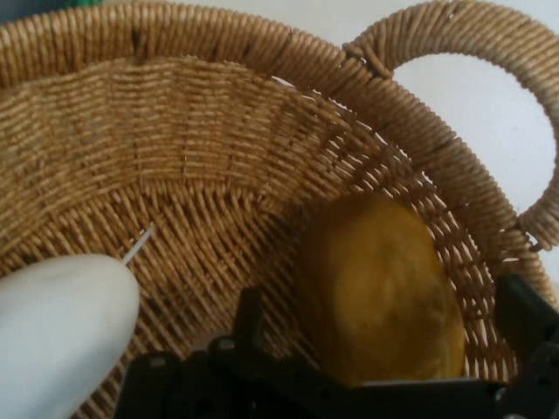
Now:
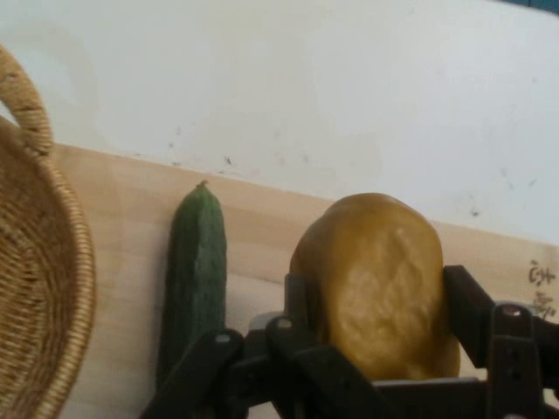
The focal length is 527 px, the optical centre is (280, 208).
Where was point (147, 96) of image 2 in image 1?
[504, 156]
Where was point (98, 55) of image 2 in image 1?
[459, 78]
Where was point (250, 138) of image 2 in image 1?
out of view
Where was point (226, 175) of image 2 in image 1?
out of view
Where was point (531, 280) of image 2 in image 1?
out of view
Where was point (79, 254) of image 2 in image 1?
out of view
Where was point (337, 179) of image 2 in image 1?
out of view
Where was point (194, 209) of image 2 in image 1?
out of view
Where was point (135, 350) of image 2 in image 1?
out of view
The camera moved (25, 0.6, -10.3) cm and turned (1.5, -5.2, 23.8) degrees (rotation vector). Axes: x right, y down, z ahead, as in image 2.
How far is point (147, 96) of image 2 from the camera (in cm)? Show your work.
In image 1: (504, 156)
Lens distortion: small
Without the rotation = (504, 156) rotated by (-1.5, 5.2, -23.8) degrees = (521, 69)
Shift in x = 521 − 147 = 374 px
Pixels from centre = 521 − 280 = 241 px
Depth = (focal length × move right − pixels from centre × move ahead) / shift = (527 × 25 − 241 × (-10.3)) / 374 = (13175 − (-2482.3)) / 374 = 15657.3 / 374 = 41.9 cm
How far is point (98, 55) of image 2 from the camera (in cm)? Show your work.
In image 1: (459, 78)
Lens distortion: small
Without the rotation = (459, 78) rotated by (-1.5, 5.2, -23.8) degrees = (444, 16)
Shift in x = 444 − 98 = 346 px
Pixels from centre = 444 − 280 = 164 px
Depth = (focal length × move right − pixels from centre × move ahead) / shift = (527 × 25 − 164 × (-10.3)) / 346 = (13175 − (-1689.2)) / 346 = 14864.2 / 346 = 43.0 cm
